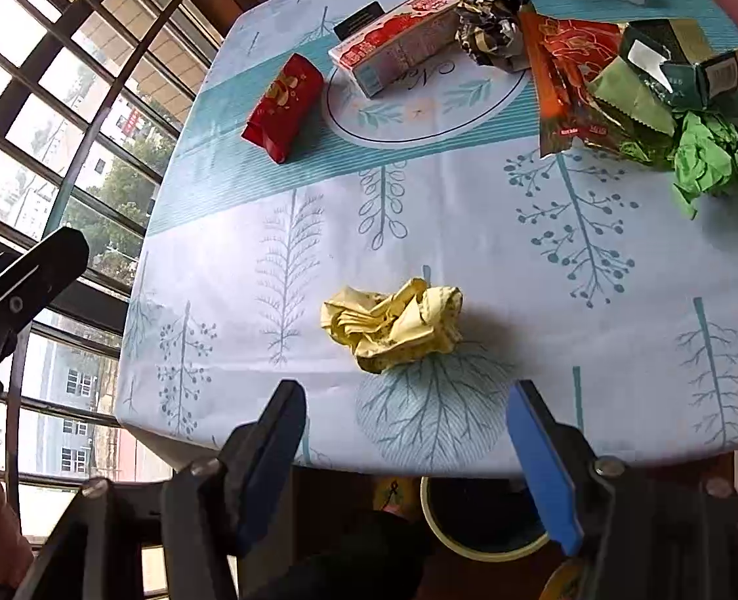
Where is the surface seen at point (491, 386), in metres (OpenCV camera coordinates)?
(0.067, 0.049, 0.211)

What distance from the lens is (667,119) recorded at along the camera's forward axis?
7.20 inches

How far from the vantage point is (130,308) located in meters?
0.388

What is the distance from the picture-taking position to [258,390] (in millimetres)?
279

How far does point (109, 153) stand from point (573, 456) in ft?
2.598

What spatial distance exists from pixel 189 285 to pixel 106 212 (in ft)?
1.340

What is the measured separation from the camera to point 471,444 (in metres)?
0.205

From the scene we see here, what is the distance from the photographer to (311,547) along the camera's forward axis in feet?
2.927

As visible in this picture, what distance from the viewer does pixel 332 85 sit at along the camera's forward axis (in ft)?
1.163

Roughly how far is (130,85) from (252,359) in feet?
2.271

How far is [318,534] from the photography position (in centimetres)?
89.8

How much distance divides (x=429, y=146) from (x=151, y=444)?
1.378ft

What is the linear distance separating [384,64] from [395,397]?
10.44 inches

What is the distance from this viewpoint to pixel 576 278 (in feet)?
0.679

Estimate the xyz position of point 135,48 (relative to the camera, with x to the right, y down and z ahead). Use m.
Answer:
(-0.492, -0.497, 0.595)

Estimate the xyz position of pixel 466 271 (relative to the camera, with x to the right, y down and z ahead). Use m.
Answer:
(0.059, -0.017, 0.239)

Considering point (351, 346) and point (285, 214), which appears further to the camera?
point (285, 214)

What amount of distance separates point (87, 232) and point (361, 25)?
547mm

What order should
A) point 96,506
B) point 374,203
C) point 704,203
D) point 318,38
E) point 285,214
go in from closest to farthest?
point 96,506 → point 704,203 → point 374,203 → point 285,214 → point 318,38

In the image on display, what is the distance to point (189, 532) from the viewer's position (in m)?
0.060

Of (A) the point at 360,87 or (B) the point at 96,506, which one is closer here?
(B) the point at 96,506

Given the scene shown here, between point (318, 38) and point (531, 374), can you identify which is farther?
point (318, 38)

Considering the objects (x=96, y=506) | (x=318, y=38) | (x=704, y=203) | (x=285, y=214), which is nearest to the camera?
(x=96, y=506)
